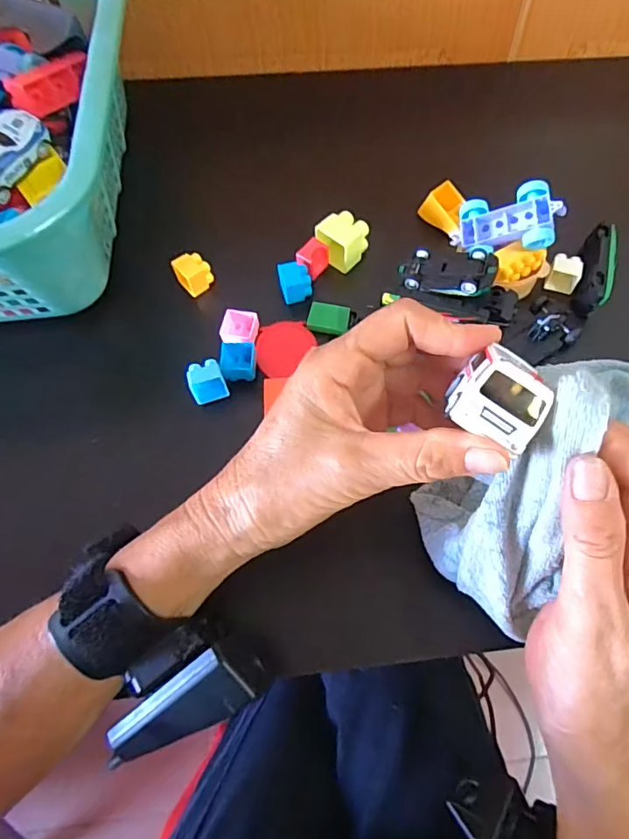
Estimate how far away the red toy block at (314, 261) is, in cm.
36.0
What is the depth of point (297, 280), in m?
0.341
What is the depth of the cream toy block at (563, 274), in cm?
36.1
